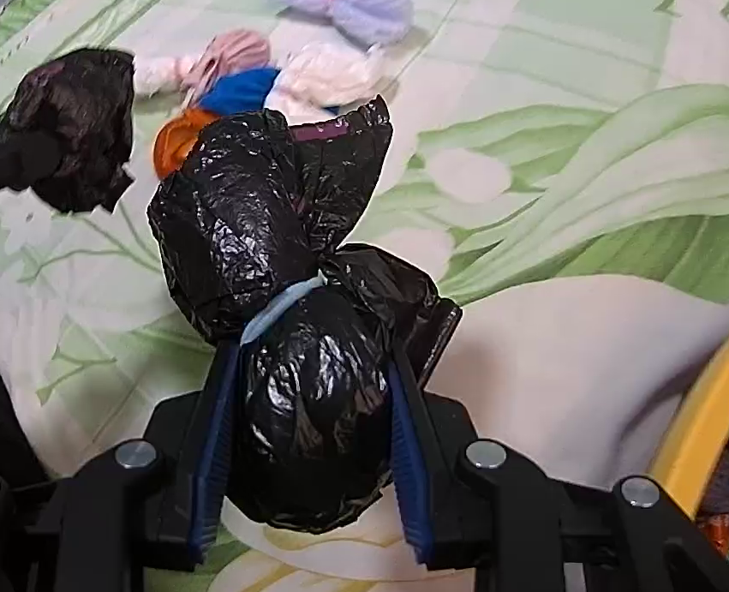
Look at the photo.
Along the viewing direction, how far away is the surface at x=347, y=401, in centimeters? Approximately 10.5 cm.
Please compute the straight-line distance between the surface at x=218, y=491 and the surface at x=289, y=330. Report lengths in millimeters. Around 39 mm.
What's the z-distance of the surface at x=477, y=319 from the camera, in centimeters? It's 25.5 cm away.
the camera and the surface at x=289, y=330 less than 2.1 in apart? No
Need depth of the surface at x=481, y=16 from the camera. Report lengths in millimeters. The surface at x=481, y=16 sits about 358 mm away.
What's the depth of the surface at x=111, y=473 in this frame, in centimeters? About 7.5 cm.
